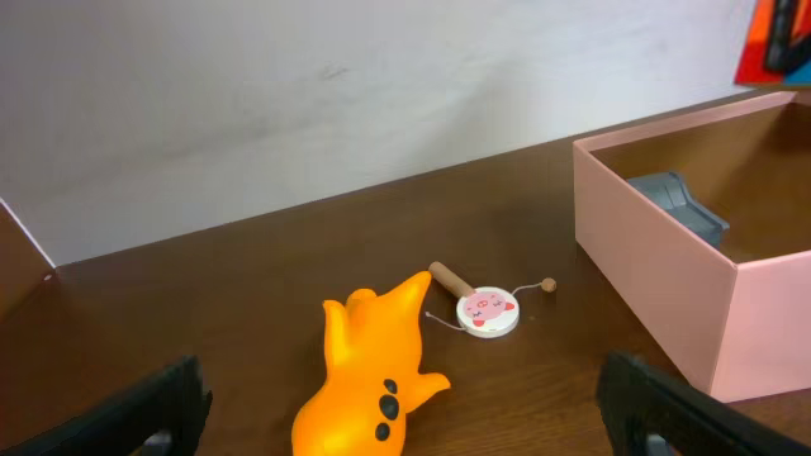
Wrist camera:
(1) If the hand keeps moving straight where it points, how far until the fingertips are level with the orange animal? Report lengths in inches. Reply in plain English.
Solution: 3.0in ahead.
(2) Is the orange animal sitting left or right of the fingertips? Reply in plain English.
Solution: That's left.
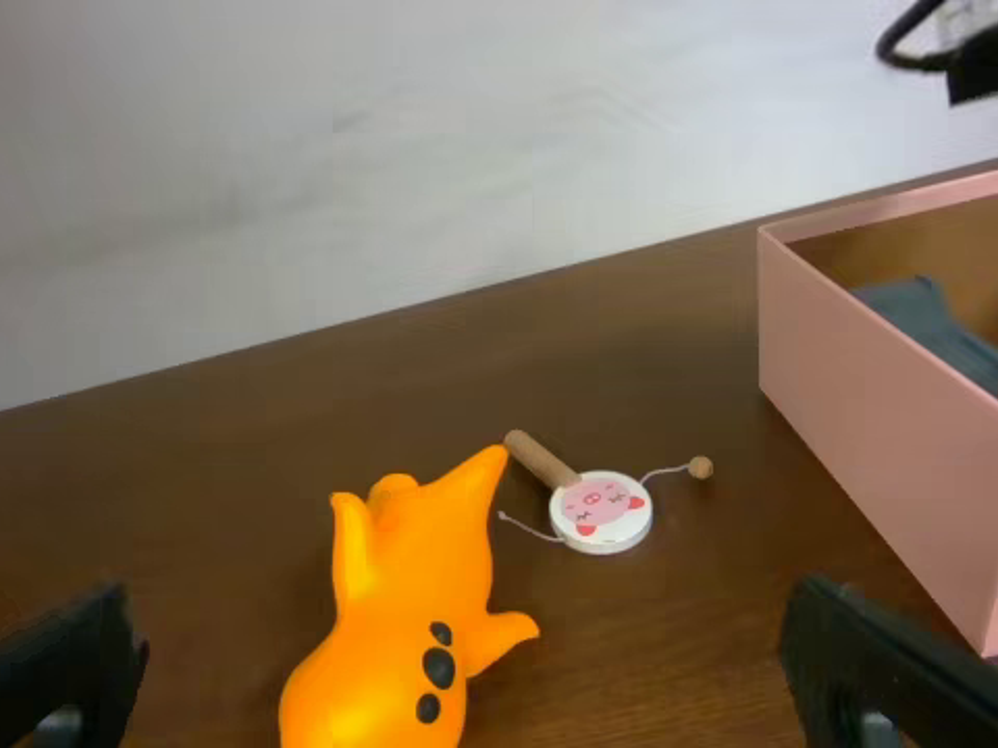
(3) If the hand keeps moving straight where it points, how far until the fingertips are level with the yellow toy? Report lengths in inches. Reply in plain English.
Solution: 3.1in ahead.
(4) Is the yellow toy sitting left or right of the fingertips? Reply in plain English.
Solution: That's left.
